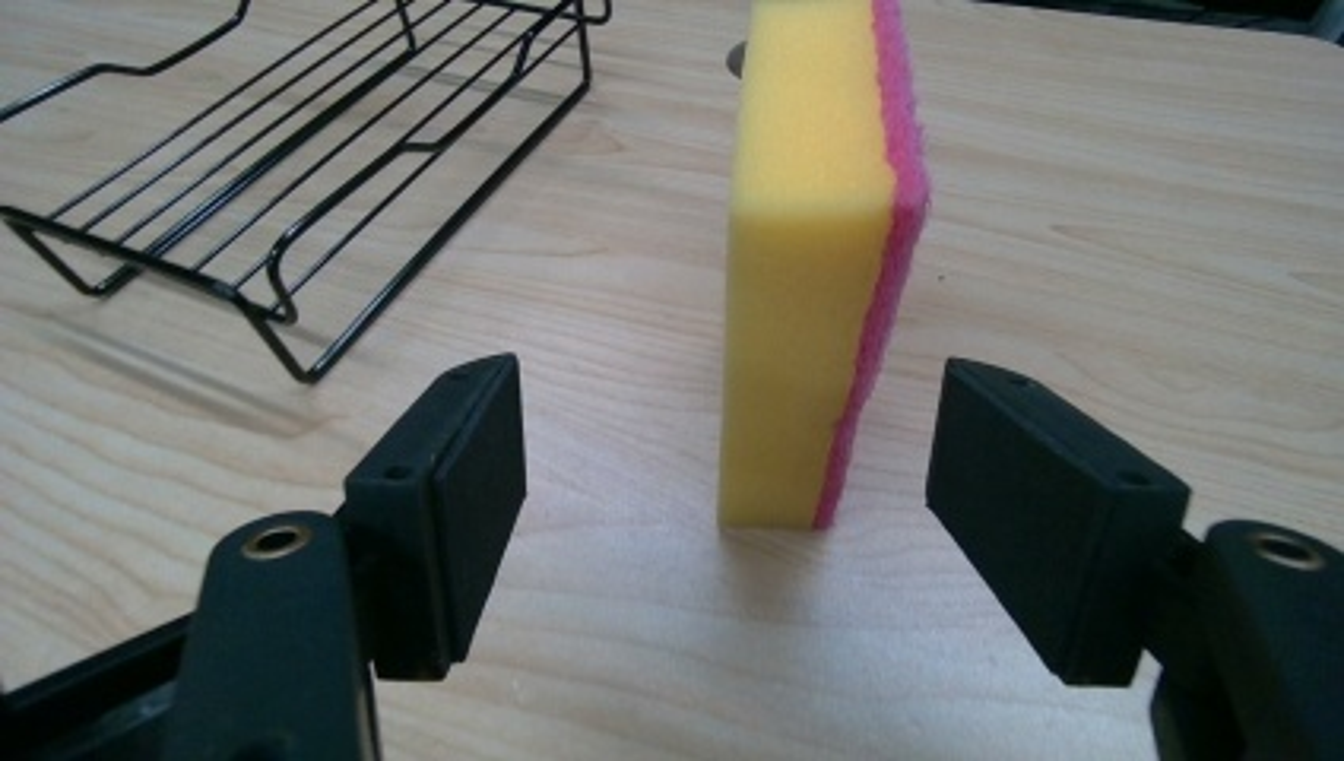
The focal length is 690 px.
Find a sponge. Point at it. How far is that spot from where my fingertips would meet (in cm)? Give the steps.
Where the fingertips would meet: at (725, 420), depth ~ 11.2 cm
Sponge: at (828, 163), depth ~ 10.8 cm
Forward = object depth - fingertip depth = 10.8 - 11.2 = -0.4 cm
Right of the fingertips ~ 1.6 cm
Down from the fingertips ~ -4.1 cm
Distance = sqrt(forward**2 + right**2 + down**2) = sqrt((-0.4)**2 + 1.6**2 + (-4.1)**2) = 4.4 cm
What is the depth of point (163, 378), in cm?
23.3
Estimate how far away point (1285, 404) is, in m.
0.202
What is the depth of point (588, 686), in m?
0.166
